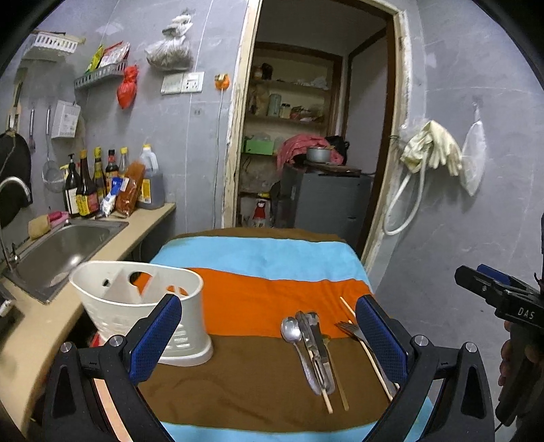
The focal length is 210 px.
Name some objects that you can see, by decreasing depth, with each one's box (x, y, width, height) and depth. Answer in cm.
metal cooking pot: [306, 147, 25, 16], 137.4 cm
clear plastic jug: [137, 144, 28, 65], 69.7 cm
silver fork: [335, 321, 64, 74], 31.6 cm
silver spoon: [280, 317, 41, 78], 30.2 cm

